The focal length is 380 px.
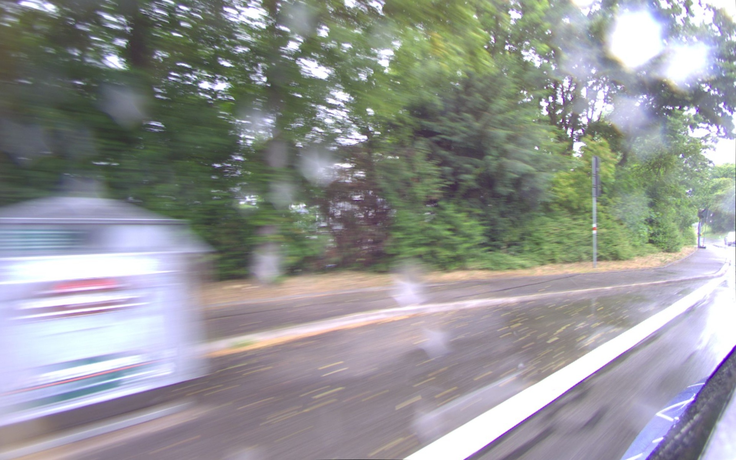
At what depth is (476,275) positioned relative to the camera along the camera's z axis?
31.4ft

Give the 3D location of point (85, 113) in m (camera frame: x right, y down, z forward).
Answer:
(-3.91, -1.52, 5.37)

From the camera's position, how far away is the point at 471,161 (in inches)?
403

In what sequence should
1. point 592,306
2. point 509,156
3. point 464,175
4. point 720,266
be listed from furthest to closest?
1. point 720,266
2. point 592,306
3. point 509,156
4. point 464,175

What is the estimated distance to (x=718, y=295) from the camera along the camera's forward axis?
27.2 feet

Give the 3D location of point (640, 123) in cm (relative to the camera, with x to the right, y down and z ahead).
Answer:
(1205, -429, 1654)

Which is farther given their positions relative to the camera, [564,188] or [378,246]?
[564,188]

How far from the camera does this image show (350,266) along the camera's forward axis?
9240 millimetres

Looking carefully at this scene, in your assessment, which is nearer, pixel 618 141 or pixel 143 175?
pixel 143 175

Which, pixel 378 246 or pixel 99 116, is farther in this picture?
pixel 378 246

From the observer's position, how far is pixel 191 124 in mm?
6315

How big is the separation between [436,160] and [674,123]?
13984mm

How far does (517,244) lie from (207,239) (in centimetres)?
842

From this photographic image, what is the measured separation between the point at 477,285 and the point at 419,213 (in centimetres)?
221

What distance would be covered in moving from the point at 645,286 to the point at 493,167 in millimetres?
4863

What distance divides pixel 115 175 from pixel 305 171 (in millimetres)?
4722

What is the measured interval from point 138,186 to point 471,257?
8.12 meters

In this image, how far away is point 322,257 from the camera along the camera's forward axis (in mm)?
9987

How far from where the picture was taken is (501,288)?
8.19 metres

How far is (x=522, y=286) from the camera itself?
8523mm

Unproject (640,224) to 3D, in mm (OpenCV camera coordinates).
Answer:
(12493, -42, 17148)

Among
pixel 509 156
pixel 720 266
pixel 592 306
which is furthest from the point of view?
pixel 720 266

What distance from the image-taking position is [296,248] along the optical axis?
26.6 ft
